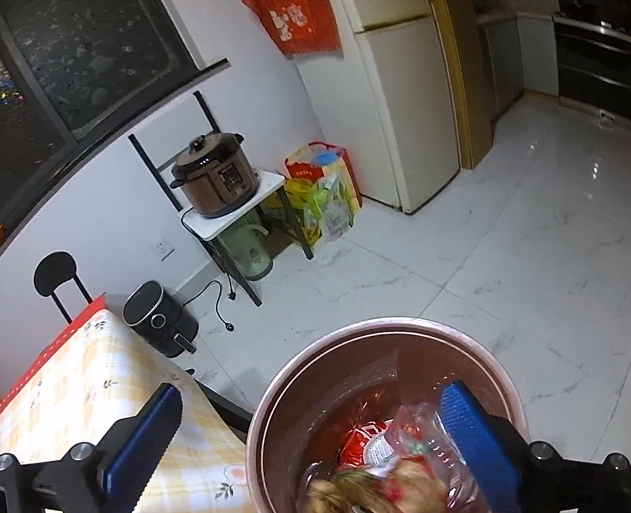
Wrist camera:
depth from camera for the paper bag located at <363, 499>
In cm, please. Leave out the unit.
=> 22.6
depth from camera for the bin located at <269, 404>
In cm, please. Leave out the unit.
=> 29.3
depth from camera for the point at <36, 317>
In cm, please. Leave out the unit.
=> 102.4
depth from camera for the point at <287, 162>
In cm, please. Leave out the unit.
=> 162.5
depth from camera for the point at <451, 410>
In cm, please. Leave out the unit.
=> 9.5
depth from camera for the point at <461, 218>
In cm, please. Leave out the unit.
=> 135.1
